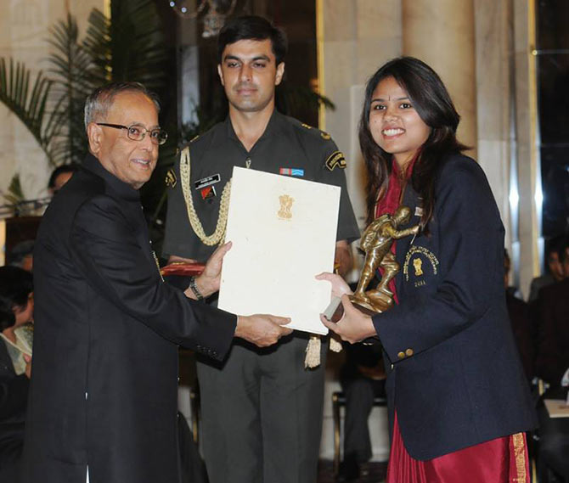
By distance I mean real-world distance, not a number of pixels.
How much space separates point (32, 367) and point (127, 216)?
608mm

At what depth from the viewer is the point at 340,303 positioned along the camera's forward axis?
346 cm

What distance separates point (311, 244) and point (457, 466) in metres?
1.04

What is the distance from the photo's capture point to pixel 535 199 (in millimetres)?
8594

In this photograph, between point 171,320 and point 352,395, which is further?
point 352,395

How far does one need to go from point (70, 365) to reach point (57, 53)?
544cm

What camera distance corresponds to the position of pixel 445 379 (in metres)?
3.09

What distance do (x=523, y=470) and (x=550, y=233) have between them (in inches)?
228

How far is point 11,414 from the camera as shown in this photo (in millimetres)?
4703

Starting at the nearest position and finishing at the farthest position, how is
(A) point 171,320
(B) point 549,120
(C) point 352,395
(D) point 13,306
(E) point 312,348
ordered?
(A) point 171,320
(E) point 312,348
(D) point 13,306
(C) point 352,395
(B) point 549,120

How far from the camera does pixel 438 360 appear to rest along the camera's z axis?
3.12 meters

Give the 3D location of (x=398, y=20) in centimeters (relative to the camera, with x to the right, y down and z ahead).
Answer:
(95, -184, 800)

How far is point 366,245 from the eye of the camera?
10.6 ft

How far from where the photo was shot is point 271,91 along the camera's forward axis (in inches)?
169

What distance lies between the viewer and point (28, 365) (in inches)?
198

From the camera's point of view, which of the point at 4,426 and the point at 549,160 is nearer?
the point at 4,426

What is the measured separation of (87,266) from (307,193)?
0.93 meters

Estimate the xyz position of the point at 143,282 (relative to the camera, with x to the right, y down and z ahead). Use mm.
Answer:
(-484, 140, 3287)

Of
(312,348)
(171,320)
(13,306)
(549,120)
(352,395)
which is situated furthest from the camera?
(549,120)

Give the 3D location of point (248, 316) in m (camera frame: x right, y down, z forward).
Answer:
(-0.14, 0.29, 3.72)

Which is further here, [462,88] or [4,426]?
[462,88]

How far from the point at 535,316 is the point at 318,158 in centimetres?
277

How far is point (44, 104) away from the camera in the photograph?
756 cm
